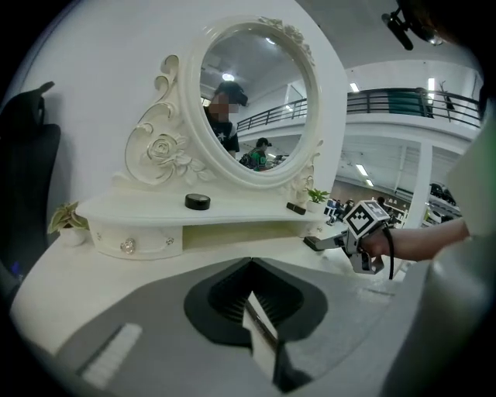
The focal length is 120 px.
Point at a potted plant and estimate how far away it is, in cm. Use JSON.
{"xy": [316, 193], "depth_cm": 43.3}
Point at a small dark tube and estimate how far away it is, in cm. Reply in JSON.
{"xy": [295, 208], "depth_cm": 37.9}
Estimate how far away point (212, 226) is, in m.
0.33
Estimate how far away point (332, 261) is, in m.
0.29
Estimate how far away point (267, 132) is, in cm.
393.1
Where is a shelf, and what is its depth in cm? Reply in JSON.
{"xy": [139, 208], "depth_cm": 14.5}
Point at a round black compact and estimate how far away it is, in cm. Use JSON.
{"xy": [197, 202], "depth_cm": 20.3}
